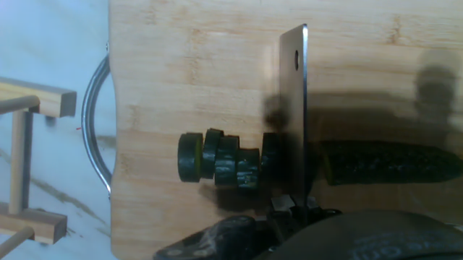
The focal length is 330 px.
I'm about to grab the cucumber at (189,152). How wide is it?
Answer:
0.017 metres
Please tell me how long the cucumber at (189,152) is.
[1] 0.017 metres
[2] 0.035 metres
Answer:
[2] 0.035 metres
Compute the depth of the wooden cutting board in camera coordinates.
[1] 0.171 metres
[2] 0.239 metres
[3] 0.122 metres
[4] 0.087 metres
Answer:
[2] 0.239 metres
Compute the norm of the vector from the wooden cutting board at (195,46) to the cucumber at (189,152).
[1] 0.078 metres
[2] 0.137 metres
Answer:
[1] 0.078 metres
